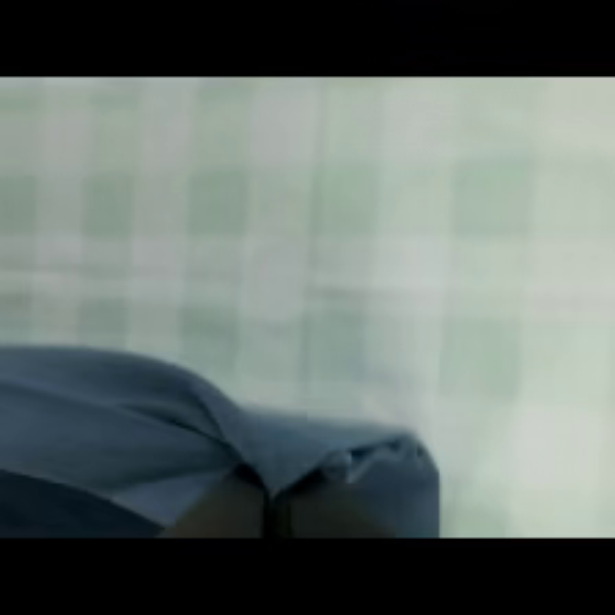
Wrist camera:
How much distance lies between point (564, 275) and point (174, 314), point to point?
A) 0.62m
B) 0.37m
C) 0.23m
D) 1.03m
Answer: C)
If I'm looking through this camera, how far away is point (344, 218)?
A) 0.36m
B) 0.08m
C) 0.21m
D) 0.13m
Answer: A)
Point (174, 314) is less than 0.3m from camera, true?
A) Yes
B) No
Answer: B)
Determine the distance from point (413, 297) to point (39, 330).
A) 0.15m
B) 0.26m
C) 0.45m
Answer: B)
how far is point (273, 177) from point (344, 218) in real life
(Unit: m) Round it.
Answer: 0.05m.
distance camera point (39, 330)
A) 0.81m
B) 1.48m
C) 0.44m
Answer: C)
